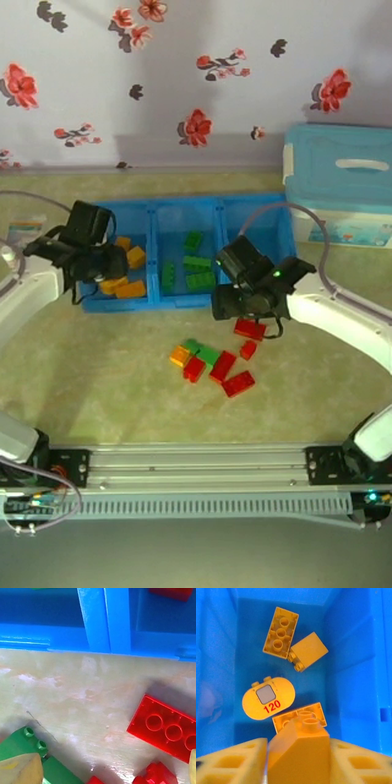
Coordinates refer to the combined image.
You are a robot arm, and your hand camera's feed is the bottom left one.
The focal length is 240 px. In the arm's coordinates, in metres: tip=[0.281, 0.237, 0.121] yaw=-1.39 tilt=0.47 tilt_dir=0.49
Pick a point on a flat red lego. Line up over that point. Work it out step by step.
Flat red lego: pixel (174, 727)
Spot straight below the gripper: (132, 719)
Offset right in the image ≈ 0.031 m
Offset up in the image ≈ -0.007 m
Image right, in the arm's axes = (cos(yaw), sin(yaw)) = (cos(-1.39), sin(-1.39)) = (0.180, -0.984)
Image up, in the arm's axes = (-sin(yaw), cos(yaw)) = (0.984, 0.180)
Move = offset right × image right + offset up × image up = 0.031 × (0.180, -0.984) + (-0.007) × (0.984, 0.180) = (-0.001, -0.032) m
Target = tip + move = (0.281, 0.237) + (-0.001, -0.032) = (0.280, 0.205) m
Length of the move = √((-0.001)² + (-0.032)²) = 0.032 m
Lined up to begin with (within 0.02 m)? 0.032 ≥ 0.02, so no
